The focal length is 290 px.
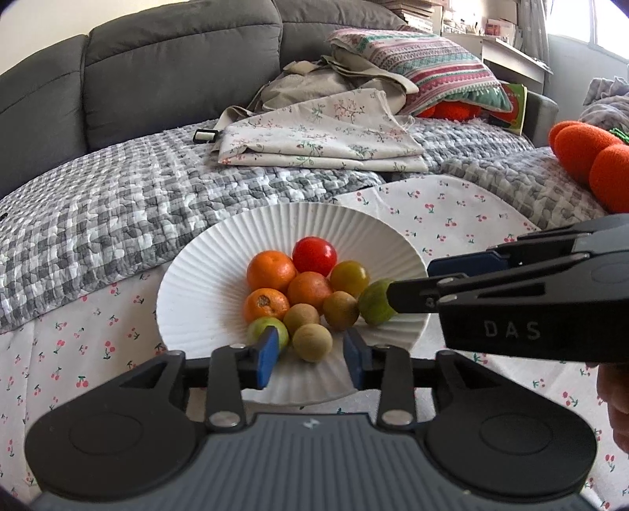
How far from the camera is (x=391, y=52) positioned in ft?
1.676

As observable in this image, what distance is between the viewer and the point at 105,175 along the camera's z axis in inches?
15.68

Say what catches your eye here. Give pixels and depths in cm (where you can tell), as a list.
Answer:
- ribbed white plate (204, 283): 24.4 cm
- cherry-print cloth (464, 212): 33.4 cm
- red tomato (314, 255): 24.7 cm
- small green fruit (267, 328)
- yellow-green tomato (349, 277): 22.8 cm

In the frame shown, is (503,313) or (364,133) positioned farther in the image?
(364,133)

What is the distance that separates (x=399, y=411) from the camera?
0.063m

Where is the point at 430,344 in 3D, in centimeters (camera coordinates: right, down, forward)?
(9.7, 6.5, 21.6)

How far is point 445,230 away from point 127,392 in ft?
1.115

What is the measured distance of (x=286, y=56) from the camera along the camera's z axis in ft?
2.319

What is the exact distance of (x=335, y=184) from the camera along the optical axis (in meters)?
0.364

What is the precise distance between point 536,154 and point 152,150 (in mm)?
775

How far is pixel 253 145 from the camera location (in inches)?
13.90

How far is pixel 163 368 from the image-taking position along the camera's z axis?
86mm

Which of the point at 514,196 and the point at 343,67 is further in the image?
the point at 343,67

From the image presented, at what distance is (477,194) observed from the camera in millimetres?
349

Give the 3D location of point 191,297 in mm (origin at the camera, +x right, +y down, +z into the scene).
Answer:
(-98, 28, 228)

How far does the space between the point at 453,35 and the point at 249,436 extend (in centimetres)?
169.2

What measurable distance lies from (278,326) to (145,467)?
0.149 meters

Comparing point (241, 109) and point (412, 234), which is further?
point (241, 109)
